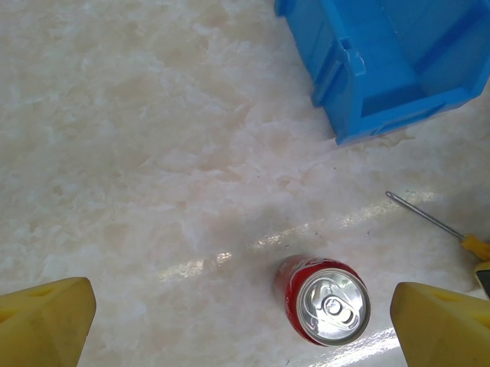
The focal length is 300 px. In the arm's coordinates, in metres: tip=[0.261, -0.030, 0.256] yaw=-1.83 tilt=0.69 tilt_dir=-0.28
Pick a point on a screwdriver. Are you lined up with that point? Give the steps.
Screwdriver: at (470, 242)
Going straight down, the gripper lands at: (237, 269)
Offset right in the picture ≈ 0.255 m
Offset up in the picture ≈ 0.030 m
Picture right, in the arm's axes = (cos(yaw), sin(yaw)) = (cos(-1.83), sin(-1.83)) = (-0.256, -0.967)
Picture up, in the arm's axes = (-sin(yaw), cos(yaw)) = (0.967, -0.256)
Move = offset right × picture right + offset up × picture up = 0.255 × (-0.256, -0.967) + 0.030 × (0.967, -0.256) = (-0.036, -0.254) m
Target = tip + move = (0.261, -0.030) + (-0.036, -0.254) = (0.225, -0.284) m
Distance to move = √((-0.036)² + (-0.254)²) = 0.257 m
Lined up (within 0.02 m)? 0.257 ≥ 0.02, so no
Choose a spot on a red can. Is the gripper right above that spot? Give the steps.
Red can: at (324, 297)
Going straight down, the gripper lands at: (237, 269)
Offset right in the picture ≈ 0.063 m
Offset up in the picture ≈ -0.016 m
Picture right, in the arm's axes = (cos(yaw), sin(yaw)) = (cos(-1.83), sin(-1.83)) = (-0.256, -0.967)
Picture up, in the arm's axes = (-sin(yaw), cos(yaw)) = (0.967, -0.256)
Move = offset right × picture right + offset up × picture up = 0.063 × (-0.256, -0.967) + (-0.016) × (0.967, -0.256) = (-0.032, -0.057) m
Target = tip + move = (0.261, -0.030) + (-0.032, -0.057) = (0.229, -0.087) m
Distance to move = √((-0.032)² + (-0.057)²) = 0.065 m
Lined up (within 0.02 m)? 0.065 ≥ 0.02, so no
